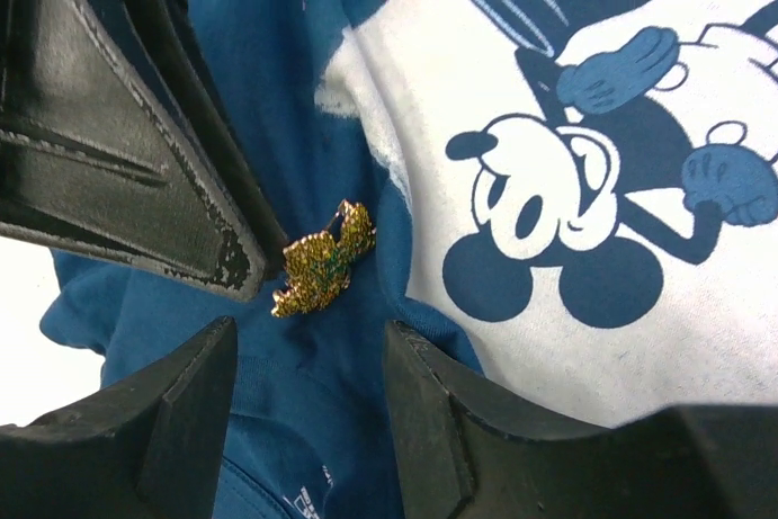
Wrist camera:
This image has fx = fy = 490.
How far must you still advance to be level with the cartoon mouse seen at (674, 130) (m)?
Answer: around 0.032 m
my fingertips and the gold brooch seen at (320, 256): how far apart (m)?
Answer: around 0.029 m
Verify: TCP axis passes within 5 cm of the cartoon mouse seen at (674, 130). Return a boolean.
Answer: false
